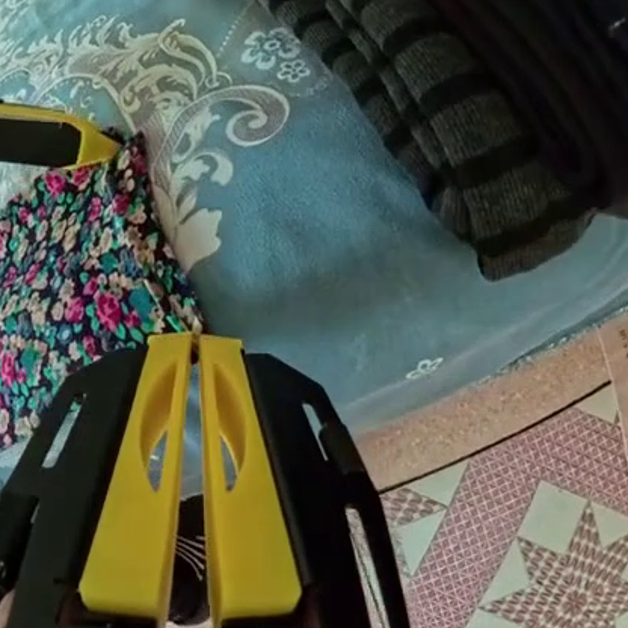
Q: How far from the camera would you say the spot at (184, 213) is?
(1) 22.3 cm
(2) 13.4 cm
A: (1)
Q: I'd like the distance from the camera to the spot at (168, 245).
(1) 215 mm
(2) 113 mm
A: (1)
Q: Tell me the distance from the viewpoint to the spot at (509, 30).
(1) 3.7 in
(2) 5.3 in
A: (2)
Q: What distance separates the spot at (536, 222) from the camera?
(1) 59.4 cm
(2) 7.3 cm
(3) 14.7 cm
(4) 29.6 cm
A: (3)
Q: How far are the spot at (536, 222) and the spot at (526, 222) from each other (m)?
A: 0.005 m
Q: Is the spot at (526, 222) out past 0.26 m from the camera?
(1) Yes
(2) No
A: (2)
